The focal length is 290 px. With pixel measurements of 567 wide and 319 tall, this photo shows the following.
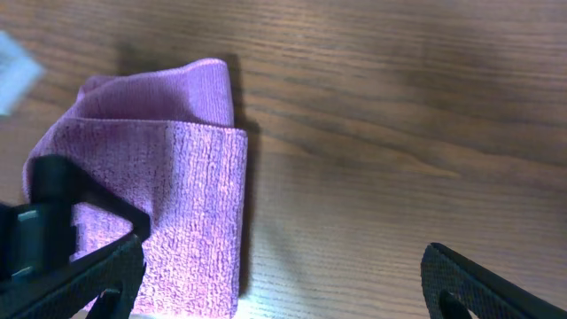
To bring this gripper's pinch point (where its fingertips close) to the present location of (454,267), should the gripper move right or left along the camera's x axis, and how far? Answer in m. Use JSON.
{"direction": "right", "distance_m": 0.048}

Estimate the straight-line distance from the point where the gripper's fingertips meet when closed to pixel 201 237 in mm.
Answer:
107

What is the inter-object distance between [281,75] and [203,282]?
0.525 ft

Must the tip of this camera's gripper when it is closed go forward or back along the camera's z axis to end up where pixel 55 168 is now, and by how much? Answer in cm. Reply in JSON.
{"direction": "forward", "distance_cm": 3.2}

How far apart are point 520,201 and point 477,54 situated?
0.375 feet

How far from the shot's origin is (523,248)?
19.5cm

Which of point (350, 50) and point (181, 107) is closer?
point (181, 107)

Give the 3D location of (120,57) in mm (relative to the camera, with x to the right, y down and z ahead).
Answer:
(-136, -85, 241)

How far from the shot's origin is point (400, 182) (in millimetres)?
208

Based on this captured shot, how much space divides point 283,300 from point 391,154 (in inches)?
5.12

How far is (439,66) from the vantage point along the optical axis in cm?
22.1

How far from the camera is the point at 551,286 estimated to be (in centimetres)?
19.0

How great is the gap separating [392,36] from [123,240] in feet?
0.761

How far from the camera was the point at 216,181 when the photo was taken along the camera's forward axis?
0.191 meters

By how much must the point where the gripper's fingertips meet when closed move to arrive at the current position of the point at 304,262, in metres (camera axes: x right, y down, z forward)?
(0.017, 0.039, 0.108)

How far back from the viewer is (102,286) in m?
0.075

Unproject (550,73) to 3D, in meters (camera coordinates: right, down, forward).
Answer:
(0.203, -0.064, 0.215)

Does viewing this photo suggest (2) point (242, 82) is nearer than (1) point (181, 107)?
No

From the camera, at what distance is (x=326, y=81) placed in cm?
22.5

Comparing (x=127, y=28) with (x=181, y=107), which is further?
(x=127, y=28)

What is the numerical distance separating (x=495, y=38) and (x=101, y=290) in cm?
29.1

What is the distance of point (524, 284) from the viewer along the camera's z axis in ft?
0.626

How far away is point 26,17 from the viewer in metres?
0.253

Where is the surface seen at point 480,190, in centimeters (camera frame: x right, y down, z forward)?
(14.2, 2.3, 20.3)

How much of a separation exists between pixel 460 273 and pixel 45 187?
0.517ft
